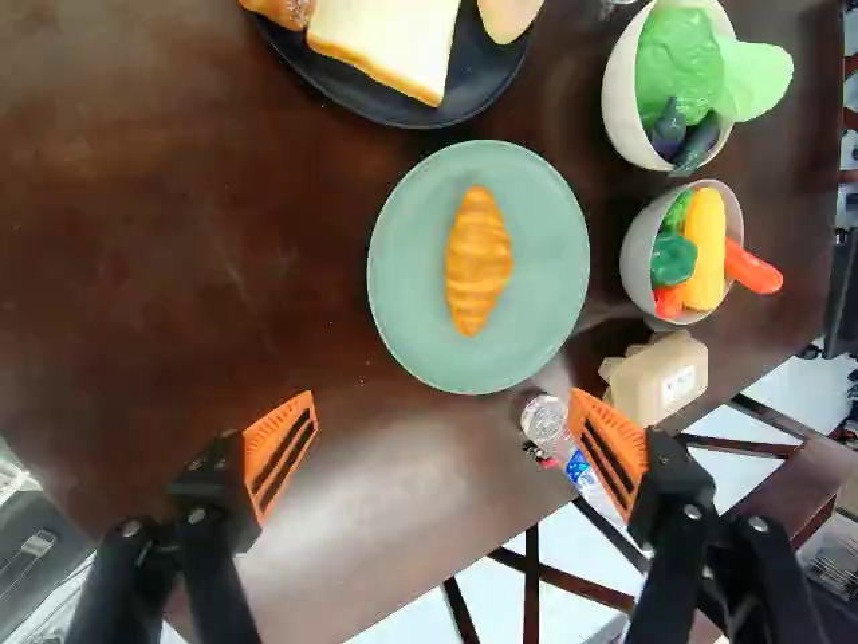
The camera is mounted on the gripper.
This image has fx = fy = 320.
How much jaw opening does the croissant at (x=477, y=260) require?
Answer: Best guess: 2.6 inches.
